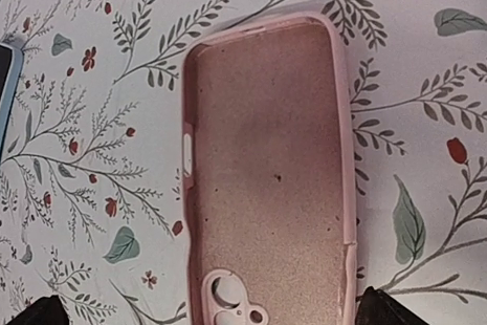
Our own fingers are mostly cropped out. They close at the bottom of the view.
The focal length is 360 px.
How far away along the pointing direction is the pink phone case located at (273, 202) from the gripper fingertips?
Roughly 5.5 cm ahead of the tips.
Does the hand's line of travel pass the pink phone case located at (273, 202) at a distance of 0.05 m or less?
Yes.
